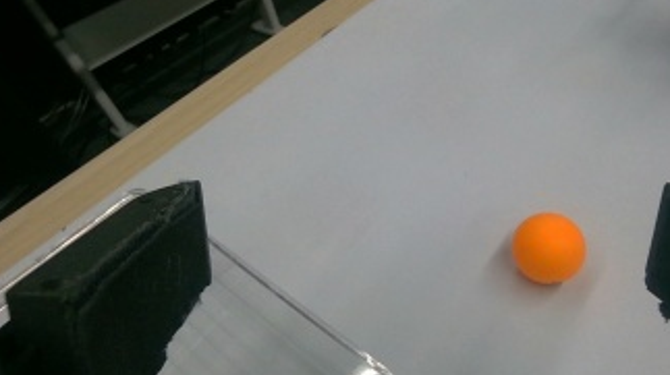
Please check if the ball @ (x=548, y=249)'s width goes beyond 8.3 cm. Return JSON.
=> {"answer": false}
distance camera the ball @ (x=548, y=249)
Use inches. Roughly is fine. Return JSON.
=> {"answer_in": 10}
